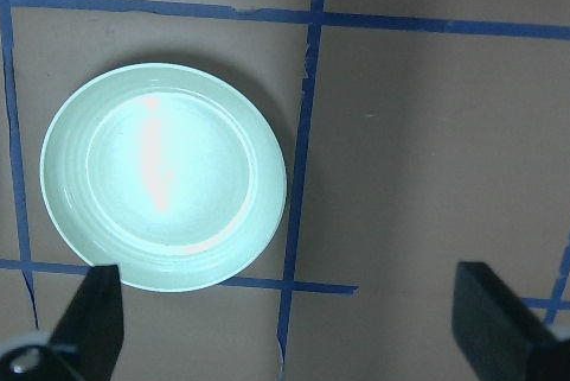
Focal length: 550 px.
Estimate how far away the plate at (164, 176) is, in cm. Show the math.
Physical size ≈ 19.5 cm
Edges: (54, 117), (272, 235)
Size in the image = √((272 − 54)² + (235 − 117)²) = 248 px
Depth = focal length × physical size ÷ size in the image = 550 × 19.5 ÷ 248 = 43.2 cm
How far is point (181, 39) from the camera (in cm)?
42.5
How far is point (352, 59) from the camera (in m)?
0.425
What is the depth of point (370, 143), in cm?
44.7
